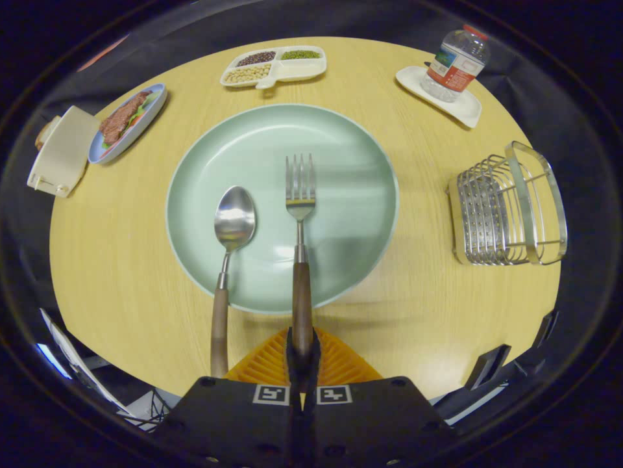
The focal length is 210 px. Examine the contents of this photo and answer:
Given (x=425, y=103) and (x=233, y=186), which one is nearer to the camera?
(x=233, y=186)

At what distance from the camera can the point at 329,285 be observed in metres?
0.158

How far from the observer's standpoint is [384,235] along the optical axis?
0.514 ft

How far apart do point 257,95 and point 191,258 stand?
0.242m

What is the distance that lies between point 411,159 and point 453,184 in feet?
0.174

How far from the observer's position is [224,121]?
6.43 inches

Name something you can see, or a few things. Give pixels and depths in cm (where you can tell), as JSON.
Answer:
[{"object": "wire cutlery holder", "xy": [506, 207]}, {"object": "pale green plate", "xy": [343, 169], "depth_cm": 18.0}, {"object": "spoon", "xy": [233, 221], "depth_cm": 16.8}, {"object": "fork", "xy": [301, 195], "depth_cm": 17.7}, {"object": "cream box", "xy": [61, 153]}, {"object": "water bottle", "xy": [456, 62]}]

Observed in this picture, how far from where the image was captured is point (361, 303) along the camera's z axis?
16.8 centimetres

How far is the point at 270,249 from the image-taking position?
0.174 metres

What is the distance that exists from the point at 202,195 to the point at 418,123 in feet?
0.863

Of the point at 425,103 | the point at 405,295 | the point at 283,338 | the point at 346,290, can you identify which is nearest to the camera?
the point at 283,338

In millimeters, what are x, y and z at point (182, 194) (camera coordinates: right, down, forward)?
(-121, -43, 167)

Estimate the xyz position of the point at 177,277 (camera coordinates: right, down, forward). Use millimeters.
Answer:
(-135, 49, 175)

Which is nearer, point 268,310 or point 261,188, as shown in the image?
point 268,310

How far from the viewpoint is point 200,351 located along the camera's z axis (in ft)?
0.536

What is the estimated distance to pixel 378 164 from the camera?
0.167 meters

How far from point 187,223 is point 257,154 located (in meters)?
0.101

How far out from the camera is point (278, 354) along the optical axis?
0.097 meters
